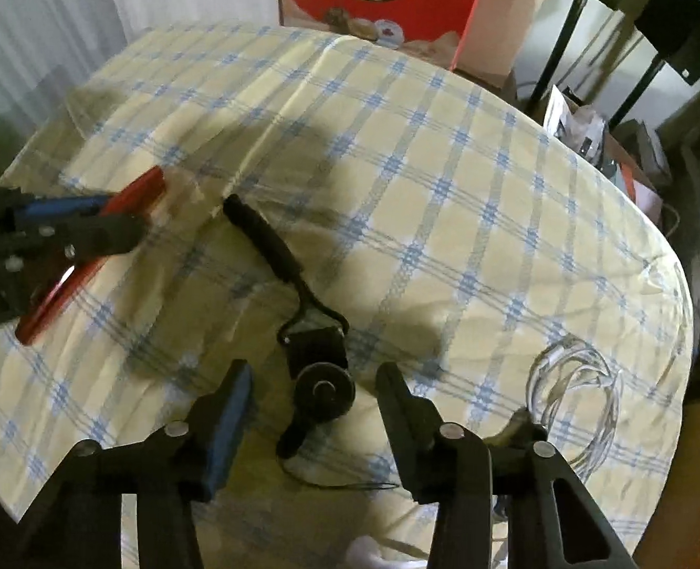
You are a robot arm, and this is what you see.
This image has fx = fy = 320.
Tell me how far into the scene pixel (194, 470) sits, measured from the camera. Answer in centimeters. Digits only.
6.0
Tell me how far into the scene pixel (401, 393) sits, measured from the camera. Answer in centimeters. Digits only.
9.6
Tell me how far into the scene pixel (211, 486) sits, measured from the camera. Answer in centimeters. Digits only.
6.0
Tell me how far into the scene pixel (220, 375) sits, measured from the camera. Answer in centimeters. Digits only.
11.9
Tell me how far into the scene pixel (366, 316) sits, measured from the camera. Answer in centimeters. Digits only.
13.4
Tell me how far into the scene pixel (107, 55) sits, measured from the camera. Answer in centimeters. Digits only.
23.4
